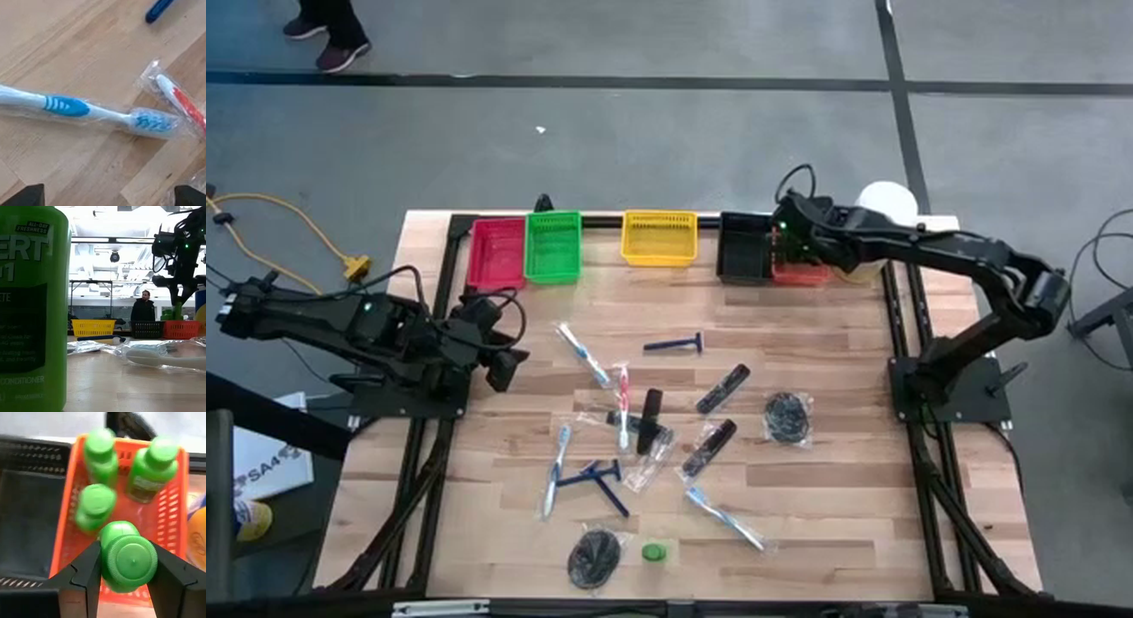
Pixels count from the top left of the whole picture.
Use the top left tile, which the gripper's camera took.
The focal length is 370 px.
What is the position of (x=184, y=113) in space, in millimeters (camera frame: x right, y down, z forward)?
(66, 9, 306)

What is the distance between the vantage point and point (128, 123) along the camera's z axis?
0.909 ft

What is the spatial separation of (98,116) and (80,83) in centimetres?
3.2

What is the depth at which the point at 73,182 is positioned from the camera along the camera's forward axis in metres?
0.254

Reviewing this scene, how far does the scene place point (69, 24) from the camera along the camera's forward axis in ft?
1.000

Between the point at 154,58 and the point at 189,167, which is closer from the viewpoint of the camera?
the point at 189,167

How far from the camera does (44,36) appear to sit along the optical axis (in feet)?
0.956

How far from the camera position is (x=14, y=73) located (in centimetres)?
27.0

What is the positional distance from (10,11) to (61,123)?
0.098 meters

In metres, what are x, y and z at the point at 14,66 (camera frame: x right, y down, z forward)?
(-0.067, -0.027, 0.272)

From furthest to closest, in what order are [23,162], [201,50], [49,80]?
1. [201,50]
2. [49,80]
3. [23,162]

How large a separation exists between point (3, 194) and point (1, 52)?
0.348 ft

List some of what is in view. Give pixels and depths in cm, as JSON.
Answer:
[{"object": "wrapped toothbrush", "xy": [62, 107], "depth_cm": 26.1}]

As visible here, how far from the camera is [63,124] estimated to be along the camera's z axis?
0.269m

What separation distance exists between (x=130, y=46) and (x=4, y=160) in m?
0.145

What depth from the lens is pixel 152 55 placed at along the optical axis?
32.3 cm

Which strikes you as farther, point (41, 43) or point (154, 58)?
point (154, 58)

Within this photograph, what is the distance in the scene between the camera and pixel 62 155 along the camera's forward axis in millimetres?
259
